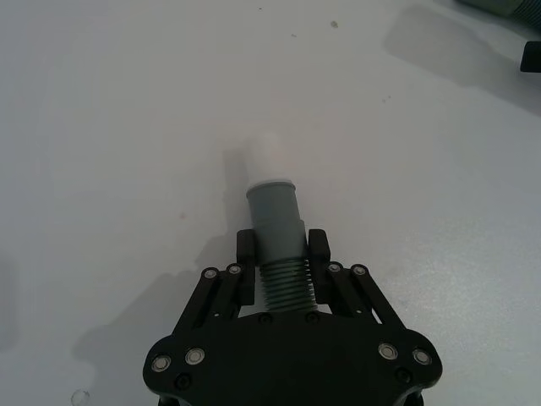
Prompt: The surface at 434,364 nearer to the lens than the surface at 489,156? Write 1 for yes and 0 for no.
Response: 1

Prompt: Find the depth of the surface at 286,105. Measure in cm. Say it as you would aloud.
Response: Twenty-two centimetres

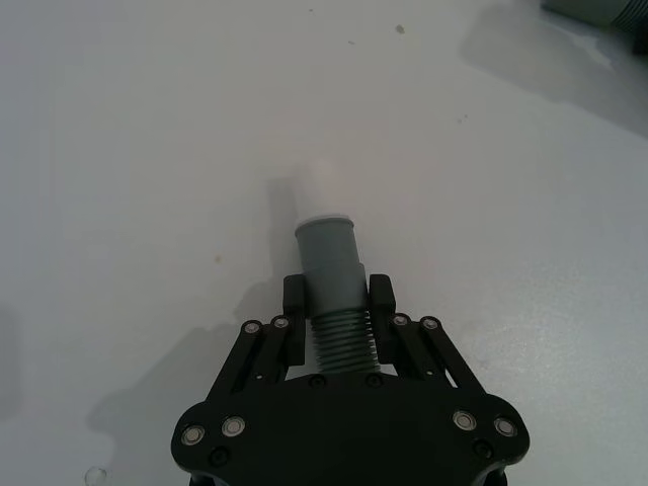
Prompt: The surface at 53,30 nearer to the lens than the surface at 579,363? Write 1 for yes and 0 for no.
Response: 0

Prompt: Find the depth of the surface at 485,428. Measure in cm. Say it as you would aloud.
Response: Ten centimetres

